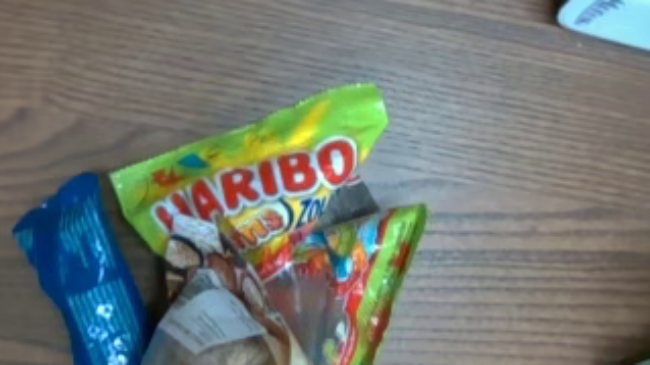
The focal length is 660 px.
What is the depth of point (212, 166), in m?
0.321
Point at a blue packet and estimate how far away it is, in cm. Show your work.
Location: (62, 229)
Edges: (62, 315), (136, 286)
Span in the image = √((136 - 62)² + (315 - 286)²) = 79 px
Actual span ≈ 3.7 cm
Depth = focal length × actual span / span in the image = 660 × 3.7 / 79 = 30.9 cm
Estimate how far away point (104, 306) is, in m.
0.313
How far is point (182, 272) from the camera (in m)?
0.317
